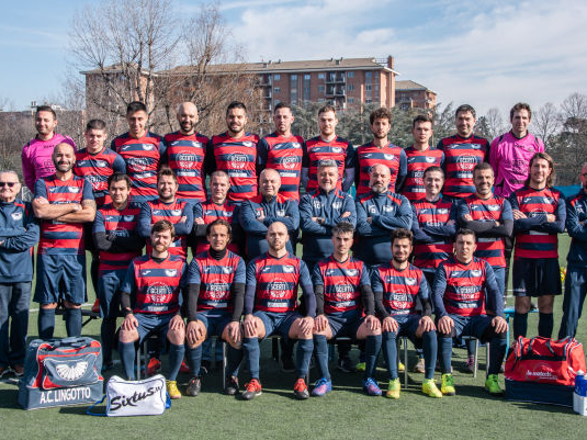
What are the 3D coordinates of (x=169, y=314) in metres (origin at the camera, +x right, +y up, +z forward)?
(-1.06, -0.80, 5.19)

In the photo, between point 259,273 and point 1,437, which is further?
point 259,273

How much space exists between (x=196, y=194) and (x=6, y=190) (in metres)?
1.77

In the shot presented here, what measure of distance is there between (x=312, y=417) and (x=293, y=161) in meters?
2.85

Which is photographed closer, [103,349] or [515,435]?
[515,435]

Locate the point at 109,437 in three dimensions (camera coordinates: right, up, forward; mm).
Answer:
(-1201, -1416, 3973)

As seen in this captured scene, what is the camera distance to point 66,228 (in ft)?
18.3

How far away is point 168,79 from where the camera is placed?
25011 millimetres

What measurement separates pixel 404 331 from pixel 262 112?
29.2 m

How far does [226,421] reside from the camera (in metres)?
4.25

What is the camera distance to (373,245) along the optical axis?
5799 millimetres

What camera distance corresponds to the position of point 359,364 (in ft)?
19.0

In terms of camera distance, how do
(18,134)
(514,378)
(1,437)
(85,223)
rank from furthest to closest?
(18,134)
(85,223)
(514,378)
(1,437)

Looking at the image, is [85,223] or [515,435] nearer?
[515,435]

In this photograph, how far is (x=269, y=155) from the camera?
6369mm

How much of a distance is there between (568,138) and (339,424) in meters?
48.9

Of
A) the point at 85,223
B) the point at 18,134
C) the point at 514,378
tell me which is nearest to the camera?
the point at 514,378

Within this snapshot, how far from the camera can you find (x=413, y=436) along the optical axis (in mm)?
3972

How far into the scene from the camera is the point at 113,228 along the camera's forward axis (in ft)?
18.5

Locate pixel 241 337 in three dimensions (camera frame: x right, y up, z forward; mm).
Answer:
(-424, -966, 5008)

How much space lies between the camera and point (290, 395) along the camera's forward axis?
493 cm

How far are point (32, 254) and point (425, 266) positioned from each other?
3667mm

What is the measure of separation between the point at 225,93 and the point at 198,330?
22808 millimetres
